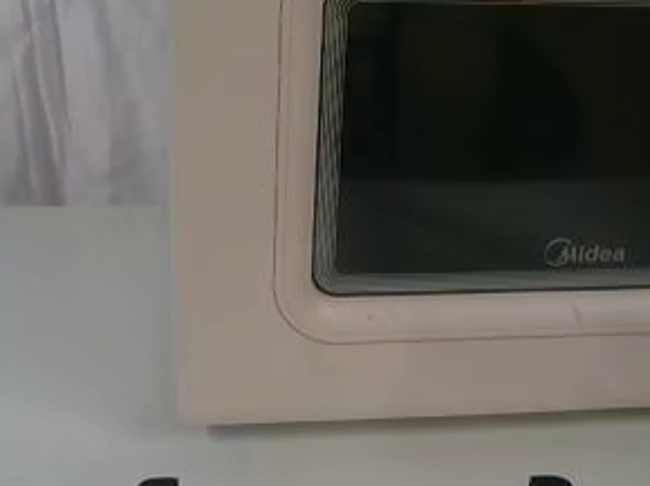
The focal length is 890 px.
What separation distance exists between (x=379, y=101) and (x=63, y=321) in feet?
0.829

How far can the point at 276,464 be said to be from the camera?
0.386 m

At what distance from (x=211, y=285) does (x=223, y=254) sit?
0.047 ft

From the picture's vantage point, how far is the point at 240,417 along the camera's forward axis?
0.378m

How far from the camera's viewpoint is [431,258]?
363mm

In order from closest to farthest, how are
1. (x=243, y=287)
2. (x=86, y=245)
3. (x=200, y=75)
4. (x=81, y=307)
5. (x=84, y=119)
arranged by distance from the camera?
(x=200, y=75) → (x=243, y=287) → (x=81, y=307) → (x=86, y=245) → (x=84, y=119)

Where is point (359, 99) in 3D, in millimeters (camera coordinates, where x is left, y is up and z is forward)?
(-13, 53, 326)

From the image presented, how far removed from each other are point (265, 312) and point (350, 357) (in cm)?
4.2

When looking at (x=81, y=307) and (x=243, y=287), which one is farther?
(x=81, y=307)

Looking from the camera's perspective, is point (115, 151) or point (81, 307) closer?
point (81, 307)

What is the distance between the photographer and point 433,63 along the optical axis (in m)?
0.324

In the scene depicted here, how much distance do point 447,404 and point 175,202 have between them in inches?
5.92

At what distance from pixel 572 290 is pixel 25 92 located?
461 mm

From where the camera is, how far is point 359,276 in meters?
0.361

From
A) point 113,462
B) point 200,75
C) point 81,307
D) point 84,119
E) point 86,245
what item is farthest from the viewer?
point 84,119

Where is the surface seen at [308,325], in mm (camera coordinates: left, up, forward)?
(7, -33, 361)

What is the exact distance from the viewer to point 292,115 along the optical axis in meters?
0.321

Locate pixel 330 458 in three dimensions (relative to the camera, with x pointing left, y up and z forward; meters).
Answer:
(-0.002, -0.093, 0.389)

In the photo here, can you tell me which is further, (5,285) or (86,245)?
(86,245)

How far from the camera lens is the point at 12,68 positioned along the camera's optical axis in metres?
0.660

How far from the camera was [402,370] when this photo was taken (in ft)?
1.236

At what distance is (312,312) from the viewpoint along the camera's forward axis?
0.359 meters

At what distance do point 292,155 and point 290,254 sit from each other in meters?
0.041
